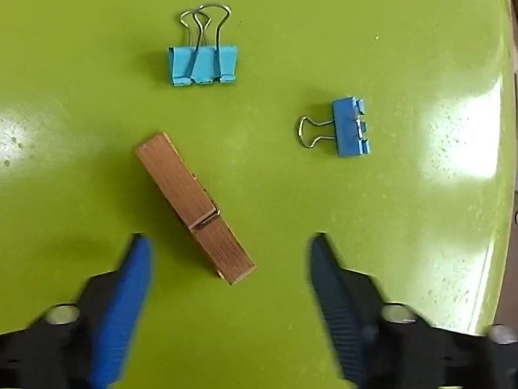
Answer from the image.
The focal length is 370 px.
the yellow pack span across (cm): Not found
